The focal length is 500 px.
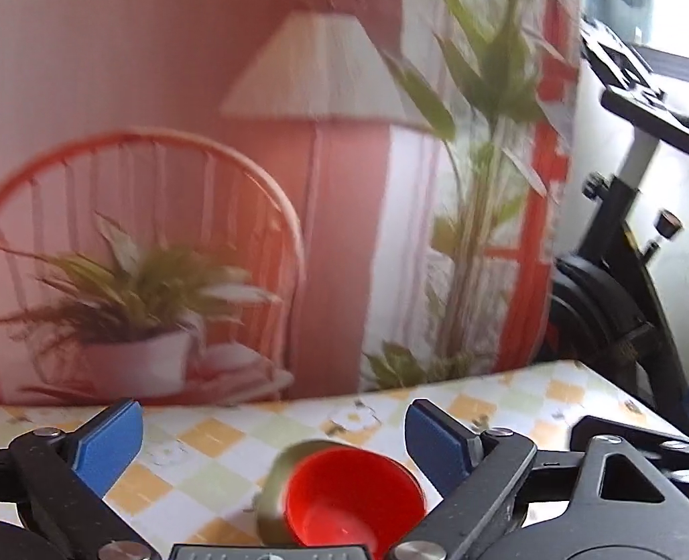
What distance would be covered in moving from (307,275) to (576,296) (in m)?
0.61

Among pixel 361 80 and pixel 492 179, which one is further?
pixel 492 179

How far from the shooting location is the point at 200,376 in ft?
2.15

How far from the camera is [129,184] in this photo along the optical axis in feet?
1.63

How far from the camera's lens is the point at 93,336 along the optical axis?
1.829ft

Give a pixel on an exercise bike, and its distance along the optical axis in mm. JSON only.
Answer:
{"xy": [636, 270], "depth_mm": 853}

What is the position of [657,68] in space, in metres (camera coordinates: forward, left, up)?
(1.022, -0.824, 0.531)

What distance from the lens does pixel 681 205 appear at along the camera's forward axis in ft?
3.25

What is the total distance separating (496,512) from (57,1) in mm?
528

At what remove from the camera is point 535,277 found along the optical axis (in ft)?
2.91

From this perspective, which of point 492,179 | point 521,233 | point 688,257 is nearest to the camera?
point 492,179

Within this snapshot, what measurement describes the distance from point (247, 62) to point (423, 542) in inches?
20.82

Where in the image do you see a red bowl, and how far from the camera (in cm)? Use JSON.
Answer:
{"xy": [351, 498], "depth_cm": 42.9}

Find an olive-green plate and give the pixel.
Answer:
(274, 488)

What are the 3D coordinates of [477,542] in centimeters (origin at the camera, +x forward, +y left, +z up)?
(6.7, -2.1, -3.9)

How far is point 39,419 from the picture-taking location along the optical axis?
1.725 ft

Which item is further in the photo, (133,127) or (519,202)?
(519,202)

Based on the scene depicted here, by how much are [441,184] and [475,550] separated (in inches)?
26.90

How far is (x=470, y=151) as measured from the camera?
0.71m

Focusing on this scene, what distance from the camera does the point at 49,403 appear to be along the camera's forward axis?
0.58m
